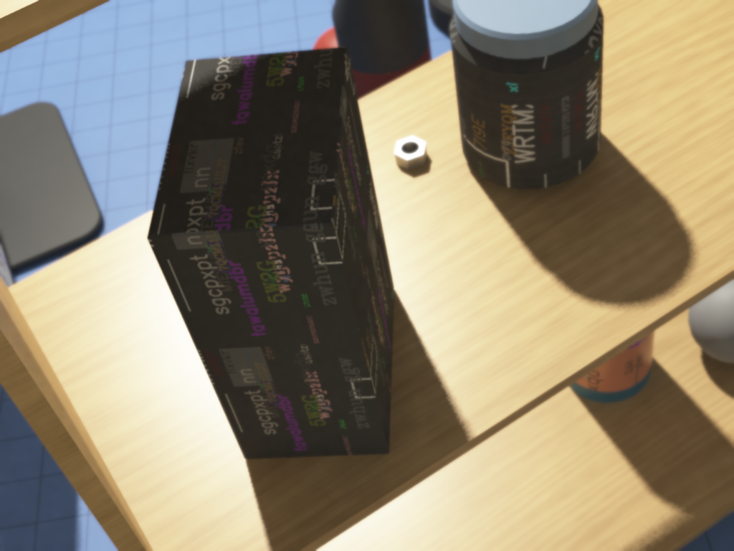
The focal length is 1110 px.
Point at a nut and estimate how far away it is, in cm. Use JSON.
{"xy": [408, 148], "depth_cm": 61.9}
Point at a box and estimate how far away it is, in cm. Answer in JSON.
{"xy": [279, 252], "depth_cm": 39.5}
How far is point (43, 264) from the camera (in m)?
1.025
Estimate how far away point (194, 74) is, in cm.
44.4
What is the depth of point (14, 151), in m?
1.117
